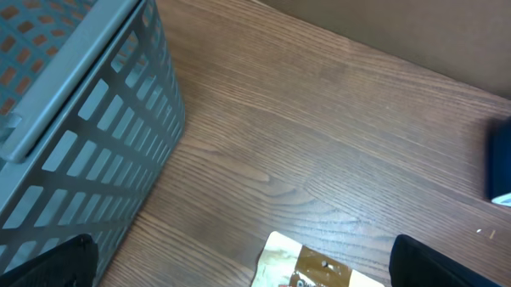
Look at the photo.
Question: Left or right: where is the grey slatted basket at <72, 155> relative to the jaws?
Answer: left

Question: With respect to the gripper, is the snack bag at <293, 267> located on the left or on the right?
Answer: right

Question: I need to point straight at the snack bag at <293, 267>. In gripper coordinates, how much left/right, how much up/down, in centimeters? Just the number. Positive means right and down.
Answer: 6.7, 21.1

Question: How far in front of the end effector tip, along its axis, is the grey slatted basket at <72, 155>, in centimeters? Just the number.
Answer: 8.5

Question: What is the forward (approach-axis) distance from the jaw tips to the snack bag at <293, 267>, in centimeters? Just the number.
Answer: 18.0

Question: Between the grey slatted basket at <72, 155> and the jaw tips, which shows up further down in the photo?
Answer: the jaw tips

